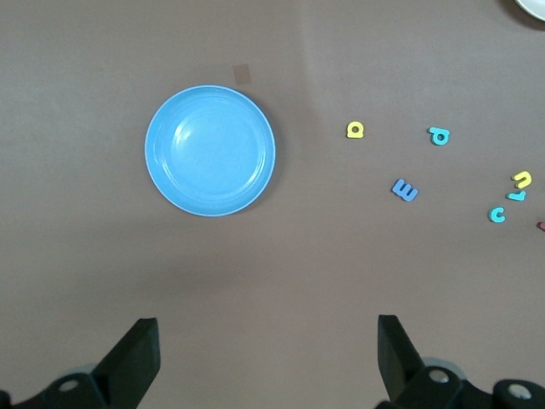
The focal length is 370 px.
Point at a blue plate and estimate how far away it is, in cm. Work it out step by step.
Pixel: (210, 146)
Edges: (210, 85), (210, 215)
Apparent span = 215 − 85 = 130 px
True span ≈ 19.8 cm
Depth = focal length × true span ÷ apparent span = 370 × 19.8 ÷ 130 = 56.4 cm
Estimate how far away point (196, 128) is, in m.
0.576
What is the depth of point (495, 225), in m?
0.602
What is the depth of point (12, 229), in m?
0.597
